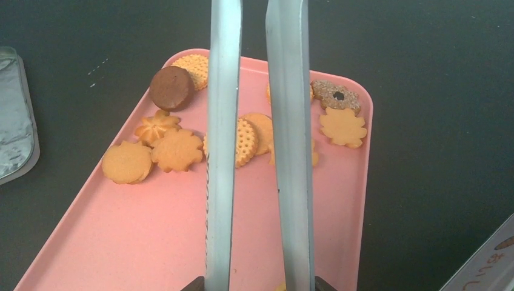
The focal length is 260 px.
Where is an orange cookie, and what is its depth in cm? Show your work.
Pixel: (343, 130)
Opposite edges: (322, 127), (366, 128)
Size in pixels = √((366 - 322)² + (128 - 127)²) = 44 px
Actual size ≈ 3.8 cm
Distance from the camera = focal length · actual size / size in pixels = 260 · 3.8 / 44 = 22.5 cm
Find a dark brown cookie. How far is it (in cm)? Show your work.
Pixel: (172, 85)
Opposite edges: (162, 109), (182, 68)
Size in pixels = √((182 - 162)² + (109 - 68)²) = 46 px
Actual size ≈ 4.3 cm
Distance from the camera = focal length · actual size / size in pixels = 260 · 4.3 / 46 = 24.3 cm
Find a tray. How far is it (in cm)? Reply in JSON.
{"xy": [125, 244], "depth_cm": 19.7}
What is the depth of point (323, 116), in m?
0.241
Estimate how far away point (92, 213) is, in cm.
21.0
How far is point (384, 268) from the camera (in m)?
0.189
